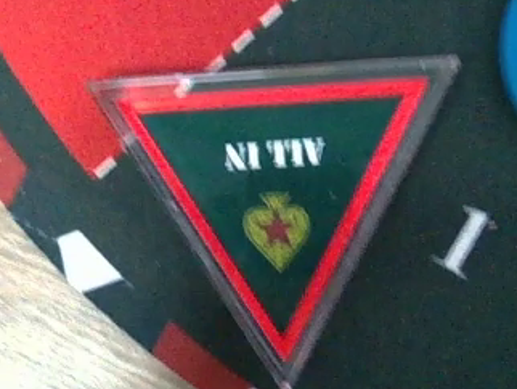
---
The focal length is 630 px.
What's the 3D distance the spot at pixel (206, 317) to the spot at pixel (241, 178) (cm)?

2.9 cm

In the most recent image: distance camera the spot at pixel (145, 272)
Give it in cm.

12.5 cm

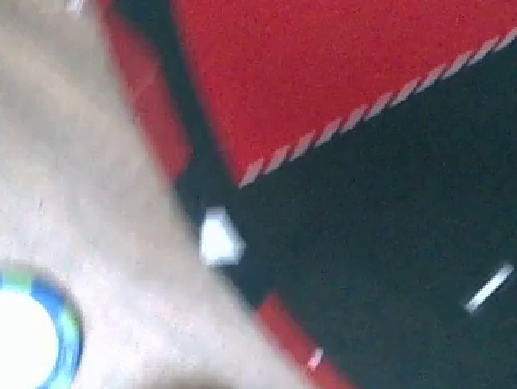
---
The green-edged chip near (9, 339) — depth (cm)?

16.8 cm

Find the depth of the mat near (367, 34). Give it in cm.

16.5 cm

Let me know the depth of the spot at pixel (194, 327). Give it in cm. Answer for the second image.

17.4 cm

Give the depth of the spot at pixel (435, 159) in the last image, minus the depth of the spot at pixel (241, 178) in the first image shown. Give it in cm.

4.5 cm

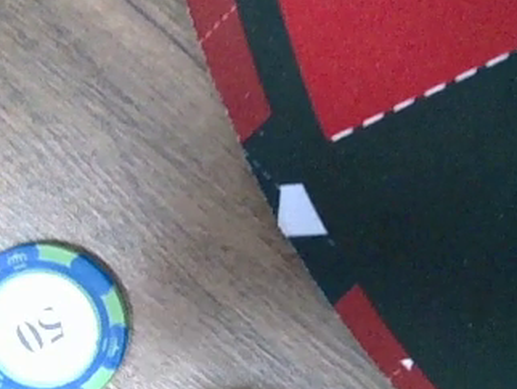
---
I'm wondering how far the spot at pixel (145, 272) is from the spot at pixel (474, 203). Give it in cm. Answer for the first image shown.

6.7 cm

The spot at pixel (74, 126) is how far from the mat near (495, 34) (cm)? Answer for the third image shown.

9.6 cm

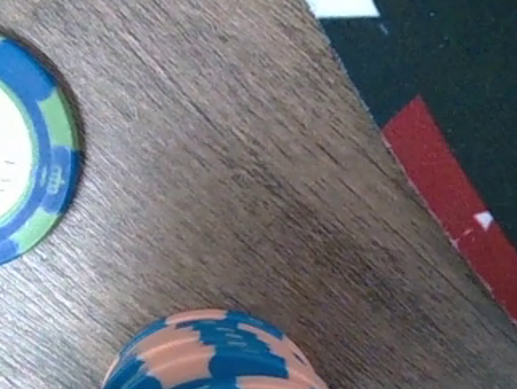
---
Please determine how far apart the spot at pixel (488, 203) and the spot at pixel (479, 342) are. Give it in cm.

2.5 cm

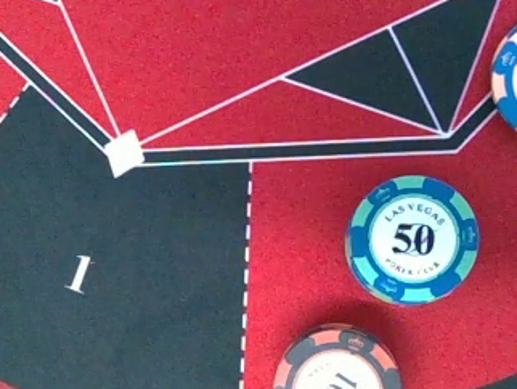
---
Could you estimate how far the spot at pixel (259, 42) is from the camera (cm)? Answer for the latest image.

22.1 cm

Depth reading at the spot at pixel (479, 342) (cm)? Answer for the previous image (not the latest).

10.8 cm

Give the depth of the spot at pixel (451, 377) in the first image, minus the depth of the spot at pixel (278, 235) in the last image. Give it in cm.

-9.2 cm

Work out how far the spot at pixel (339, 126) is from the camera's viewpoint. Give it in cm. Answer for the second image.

16.8 cm

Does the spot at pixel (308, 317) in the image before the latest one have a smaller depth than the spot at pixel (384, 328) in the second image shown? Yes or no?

yes

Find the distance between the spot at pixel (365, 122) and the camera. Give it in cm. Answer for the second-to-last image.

10.1 cm

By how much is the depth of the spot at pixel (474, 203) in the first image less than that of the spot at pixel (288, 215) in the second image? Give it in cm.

4.6 cm

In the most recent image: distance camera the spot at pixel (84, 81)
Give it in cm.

22.6 cm

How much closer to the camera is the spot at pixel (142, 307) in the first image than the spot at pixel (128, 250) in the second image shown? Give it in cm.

4.6 cm

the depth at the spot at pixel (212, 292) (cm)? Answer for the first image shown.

12.5 cm

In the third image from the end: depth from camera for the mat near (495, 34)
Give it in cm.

14.2 cm

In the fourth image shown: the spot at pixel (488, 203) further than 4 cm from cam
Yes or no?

yes

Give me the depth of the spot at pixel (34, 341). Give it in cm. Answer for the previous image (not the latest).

10.8 cm

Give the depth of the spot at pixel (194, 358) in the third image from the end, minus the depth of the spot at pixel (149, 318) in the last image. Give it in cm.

-6.9 cm

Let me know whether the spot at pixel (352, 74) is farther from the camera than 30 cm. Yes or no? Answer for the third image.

no

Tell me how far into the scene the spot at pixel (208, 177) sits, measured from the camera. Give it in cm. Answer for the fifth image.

21.9 cm

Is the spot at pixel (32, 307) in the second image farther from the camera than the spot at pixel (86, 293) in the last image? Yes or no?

no

